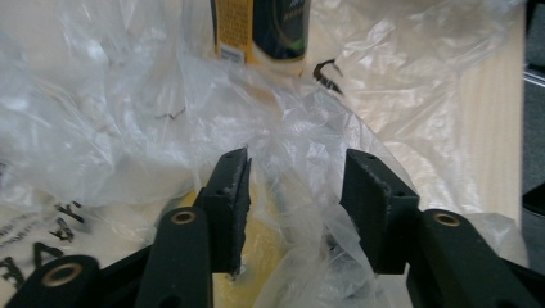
> Given 10 centimeters, is the point at column 390, row 266 nearer the camera than that? Write 1 for yes and 0 for no.
1
> How far is the point at column 465, row 230 from me, looking through this camera? Tell me briefly.
I'd estimate 6.3 centimeters.
> What is the depth value of the point at column 467, row 126? Tell me briefly.
About 18.0 centimeters.
> What's the range from the camera to the point at column 431, row 190? Tell me briefly.
About 15.7 centimeters.
> Which is farther from the spot the photo was taken from, the point at column 379, row 34 or the point at column 399, row 154? Tell me briefly.
The point at column 379, row 34 is the farther one.
> How far is the point at column 230, row 59 from me, looking through this camera? Tell me briefly.
The depth is 15.0 centimeters.
